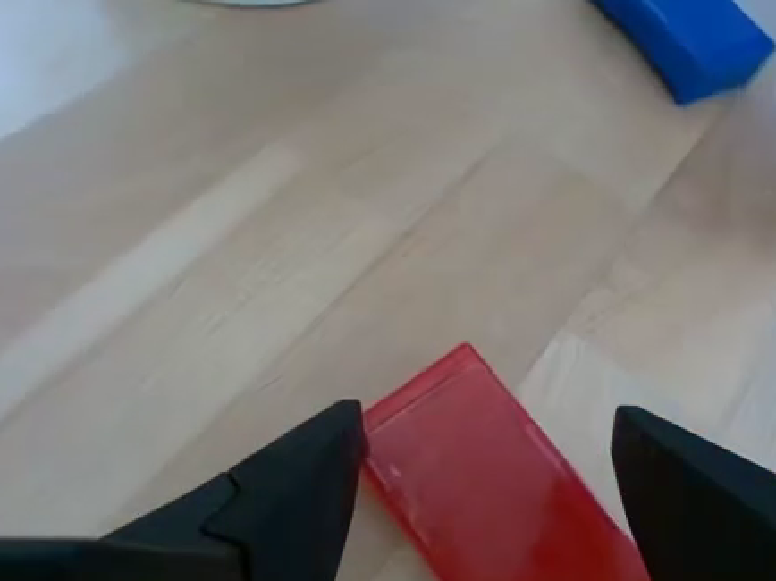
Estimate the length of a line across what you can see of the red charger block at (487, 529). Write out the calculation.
Actual size ≈ 3.5 cm
Endpoints: (435, 572), (568, 464)
Size in the image = √((568 - 435)² + (572 - 464)²) = 171 px
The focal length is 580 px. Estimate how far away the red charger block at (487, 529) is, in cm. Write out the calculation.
Distance from the camera = focal length × actual size / size in the image = 580 × 3.5 / 171 = 11.9 cm
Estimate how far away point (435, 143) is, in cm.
16.9
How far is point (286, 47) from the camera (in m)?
0.177
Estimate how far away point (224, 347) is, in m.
0.132
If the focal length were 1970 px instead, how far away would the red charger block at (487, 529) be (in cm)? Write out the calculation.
Distance from the camera = focal length × actual size / size in the image = 1970 × 3.5 / 171 = 40.3 cm
